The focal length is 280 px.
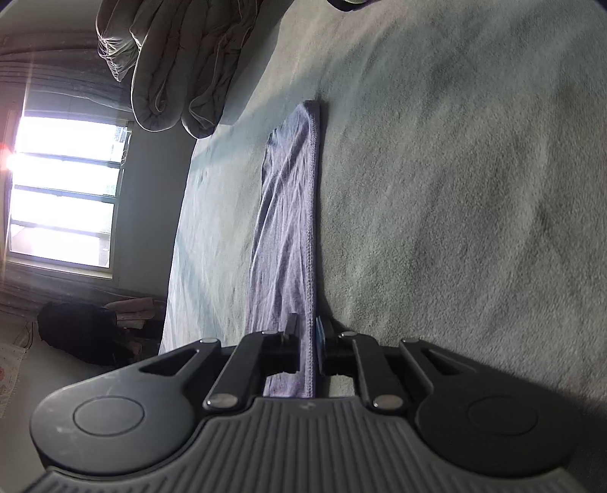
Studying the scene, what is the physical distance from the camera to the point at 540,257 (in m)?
0.071

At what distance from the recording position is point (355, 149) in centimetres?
16.6

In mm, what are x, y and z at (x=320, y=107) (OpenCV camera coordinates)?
(12, -117, 208)

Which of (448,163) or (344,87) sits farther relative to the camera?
(344,87)

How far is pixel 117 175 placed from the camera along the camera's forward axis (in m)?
1.974

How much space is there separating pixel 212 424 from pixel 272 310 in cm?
19.0

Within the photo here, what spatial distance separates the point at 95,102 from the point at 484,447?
2370 millimetres

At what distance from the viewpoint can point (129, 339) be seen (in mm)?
2011

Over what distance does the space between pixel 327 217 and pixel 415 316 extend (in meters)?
0.092

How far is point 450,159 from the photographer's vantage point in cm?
10.7

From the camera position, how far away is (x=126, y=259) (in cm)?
212.5

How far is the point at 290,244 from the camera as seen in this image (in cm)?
22.0

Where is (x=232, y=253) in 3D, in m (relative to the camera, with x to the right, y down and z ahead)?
(-0.097, 0.001, 0.365)

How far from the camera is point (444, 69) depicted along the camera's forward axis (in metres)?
0.108

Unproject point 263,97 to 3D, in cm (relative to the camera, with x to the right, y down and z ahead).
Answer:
(-5.8, -21.2, 34.3)

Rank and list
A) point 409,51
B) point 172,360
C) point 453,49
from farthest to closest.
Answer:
1. point 409,51
2. point 453,49
3. point 172,360

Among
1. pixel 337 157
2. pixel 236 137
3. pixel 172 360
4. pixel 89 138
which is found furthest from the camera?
pixel 89 138

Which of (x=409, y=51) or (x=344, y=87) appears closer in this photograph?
(x=409, y=51)

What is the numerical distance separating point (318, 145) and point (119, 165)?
245.6 cm

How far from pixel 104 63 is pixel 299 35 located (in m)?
2.207

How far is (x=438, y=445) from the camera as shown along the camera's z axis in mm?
40

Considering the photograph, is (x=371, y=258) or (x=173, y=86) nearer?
(x=371, y=258)

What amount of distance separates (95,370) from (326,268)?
2710 millimetres
